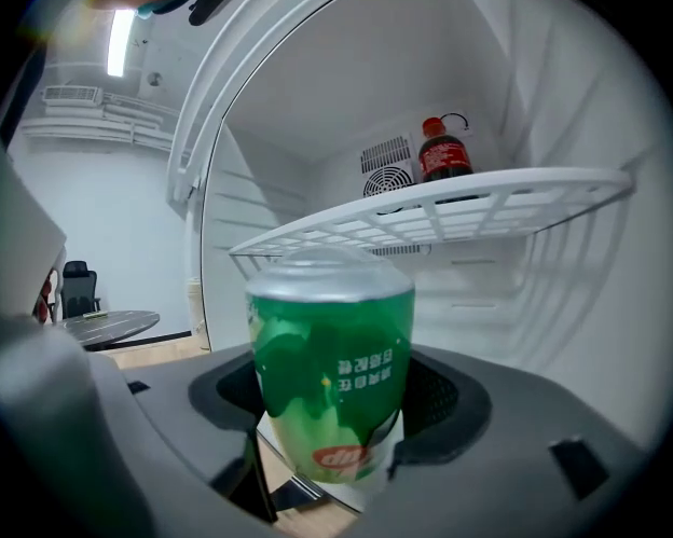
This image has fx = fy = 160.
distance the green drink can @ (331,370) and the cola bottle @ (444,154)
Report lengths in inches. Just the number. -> 8.6
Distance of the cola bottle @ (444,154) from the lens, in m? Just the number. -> 0.136
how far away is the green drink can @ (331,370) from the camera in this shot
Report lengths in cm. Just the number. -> 5.5
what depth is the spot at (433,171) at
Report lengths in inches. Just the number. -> 5.9
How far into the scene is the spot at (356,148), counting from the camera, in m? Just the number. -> 0.267
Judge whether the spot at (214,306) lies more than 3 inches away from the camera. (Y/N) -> Y.
